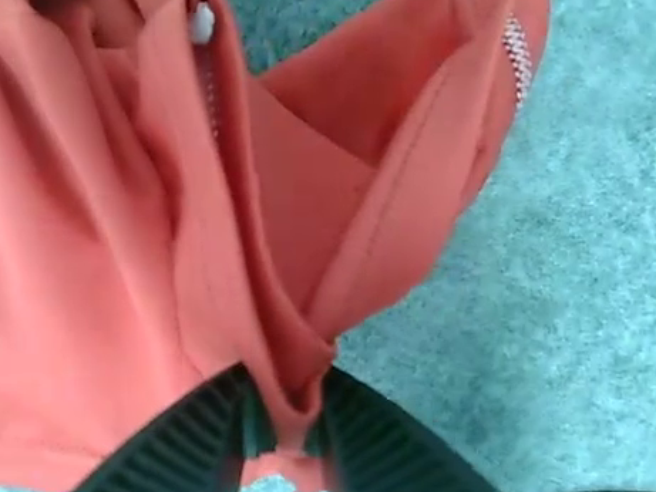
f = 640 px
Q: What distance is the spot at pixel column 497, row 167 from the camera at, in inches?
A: About 7.8 inches.
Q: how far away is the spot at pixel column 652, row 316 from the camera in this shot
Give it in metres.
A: It's roughly 0.208 metres from the lens.
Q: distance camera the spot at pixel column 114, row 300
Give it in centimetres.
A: About 16.3 centimetres from the camera.
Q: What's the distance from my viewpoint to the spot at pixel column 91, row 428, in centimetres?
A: Around 17.5 centimetres.
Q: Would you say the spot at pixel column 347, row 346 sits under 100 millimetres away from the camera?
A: No.
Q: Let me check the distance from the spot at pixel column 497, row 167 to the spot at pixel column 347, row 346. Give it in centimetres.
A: I'd say 7.5 centimetres.
